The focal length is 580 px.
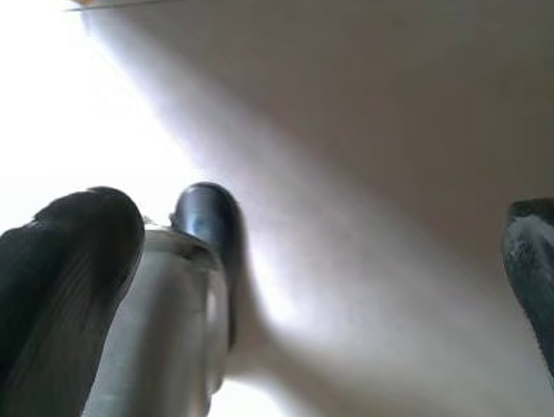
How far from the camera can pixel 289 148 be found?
61.6 cm

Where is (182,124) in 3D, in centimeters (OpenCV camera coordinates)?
(-10.2, -9.1, 61.2)

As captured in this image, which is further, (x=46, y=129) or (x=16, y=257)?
(x=46, y=129)

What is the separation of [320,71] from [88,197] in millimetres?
538

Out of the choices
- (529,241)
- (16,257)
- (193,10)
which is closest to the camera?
(16,257)

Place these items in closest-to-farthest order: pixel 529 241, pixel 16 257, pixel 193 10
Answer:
1. pixel 16 257
2. pixel 529 241
3. pixel 193 10

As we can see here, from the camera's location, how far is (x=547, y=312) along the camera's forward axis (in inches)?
3.47

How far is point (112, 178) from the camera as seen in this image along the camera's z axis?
0.62 m

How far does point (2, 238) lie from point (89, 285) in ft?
0.04

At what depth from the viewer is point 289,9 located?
0.59 metres

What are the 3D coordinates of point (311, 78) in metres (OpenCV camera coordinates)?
(0.037, -0.139, 0.605)

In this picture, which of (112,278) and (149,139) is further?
(149,139)

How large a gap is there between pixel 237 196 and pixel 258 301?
0.12 m

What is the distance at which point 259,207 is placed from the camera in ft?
2.06

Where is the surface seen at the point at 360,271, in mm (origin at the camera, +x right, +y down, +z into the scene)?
(93, 69, 639)

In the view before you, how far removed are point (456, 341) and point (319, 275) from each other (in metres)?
0.17

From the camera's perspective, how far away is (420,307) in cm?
64.8

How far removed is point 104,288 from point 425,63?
579mm

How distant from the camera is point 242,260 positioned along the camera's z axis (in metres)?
0.64

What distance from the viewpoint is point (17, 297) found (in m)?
0.06

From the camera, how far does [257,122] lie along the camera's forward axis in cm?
61.2

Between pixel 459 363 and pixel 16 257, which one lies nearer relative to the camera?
pixel 16 257

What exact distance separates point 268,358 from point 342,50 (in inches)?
13.79
